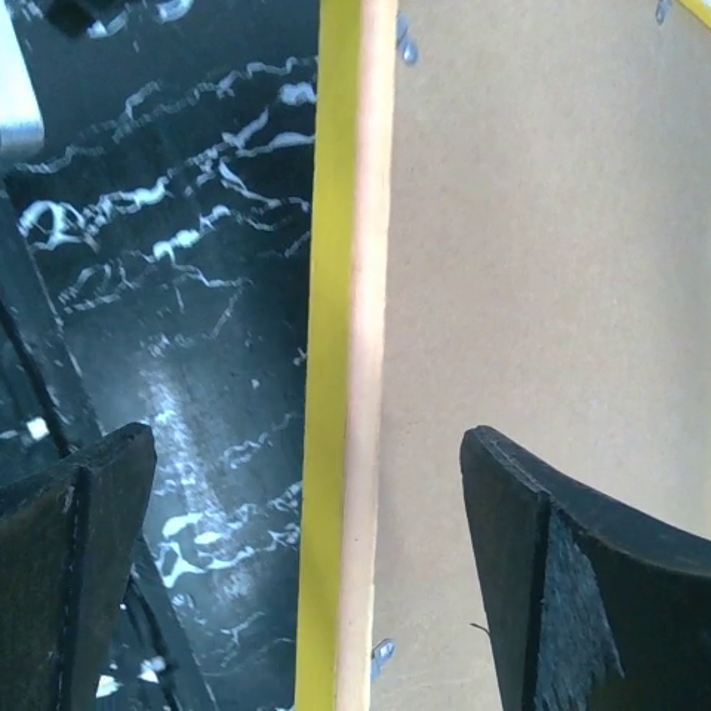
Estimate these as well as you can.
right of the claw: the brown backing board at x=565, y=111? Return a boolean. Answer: true
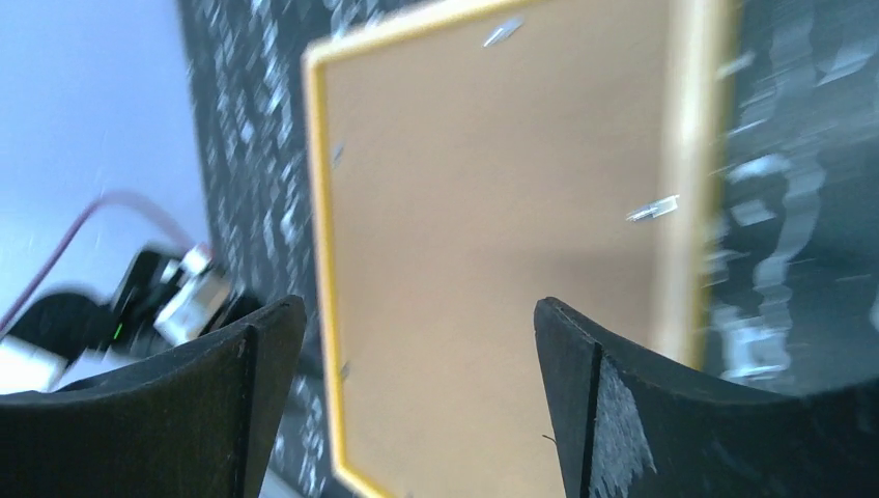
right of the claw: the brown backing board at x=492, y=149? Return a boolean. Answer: true
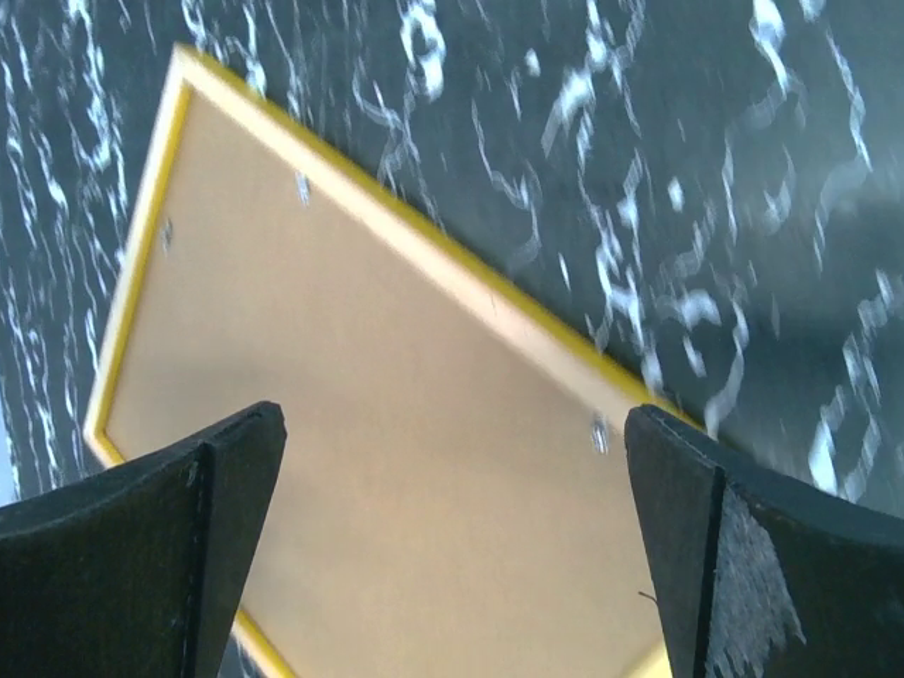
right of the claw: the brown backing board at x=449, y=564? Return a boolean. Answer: false
